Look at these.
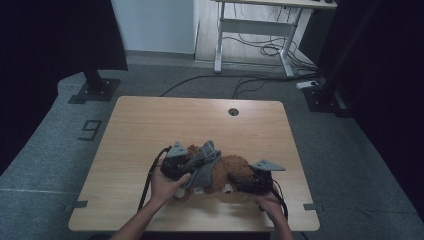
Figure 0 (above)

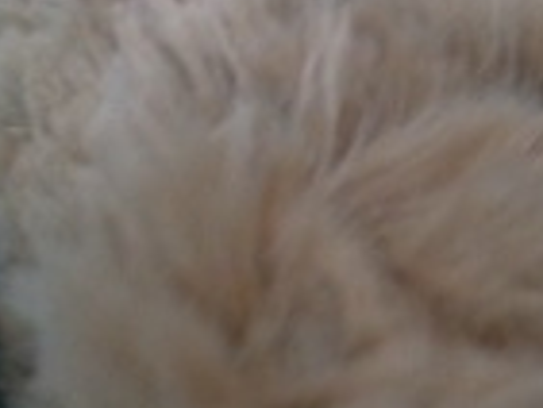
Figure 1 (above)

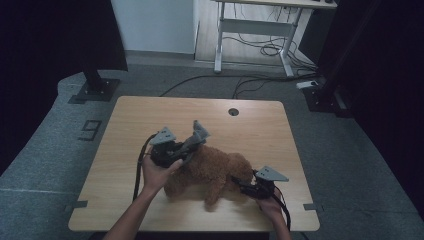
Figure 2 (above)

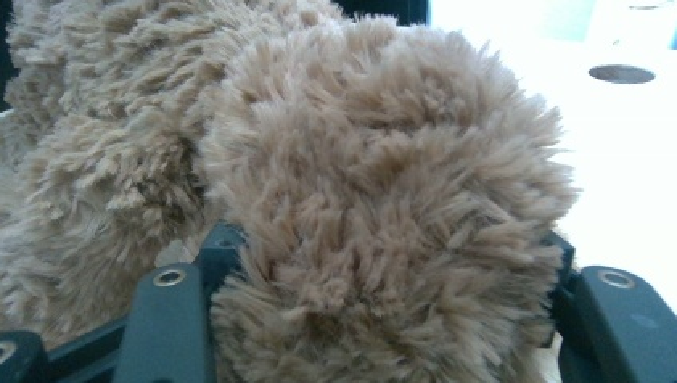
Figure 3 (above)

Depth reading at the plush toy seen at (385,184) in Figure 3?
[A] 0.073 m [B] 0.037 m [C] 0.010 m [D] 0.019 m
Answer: [A]
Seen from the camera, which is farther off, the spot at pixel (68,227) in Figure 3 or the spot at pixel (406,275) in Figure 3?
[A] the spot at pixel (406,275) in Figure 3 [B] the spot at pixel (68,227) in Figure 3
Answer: [B]
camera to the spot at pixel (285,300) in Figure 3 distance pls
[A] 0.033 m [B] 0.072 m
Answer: [B]
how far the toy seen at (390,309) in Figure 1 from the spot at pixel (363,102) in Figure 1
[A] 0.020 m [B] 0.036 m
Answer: [A]
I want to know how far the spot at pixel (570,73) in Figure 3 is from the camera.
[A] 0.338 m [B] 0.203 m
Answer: [A]
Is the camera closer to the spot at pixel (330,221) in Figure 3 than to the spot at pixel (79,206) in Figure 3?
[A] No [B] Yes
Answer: [B]
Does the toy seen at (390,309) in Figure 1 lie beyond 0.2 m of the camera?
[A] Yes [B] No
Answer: [B]
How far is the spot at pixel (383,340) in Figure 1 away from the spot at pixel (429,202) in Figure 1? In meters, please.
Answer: 0.013 m
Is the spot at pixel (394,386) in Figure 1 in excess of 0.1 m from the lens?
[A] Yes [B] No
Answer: [B]
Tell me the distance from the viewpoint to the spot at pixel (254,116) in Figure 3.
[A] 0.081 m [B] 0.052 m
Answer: [A]
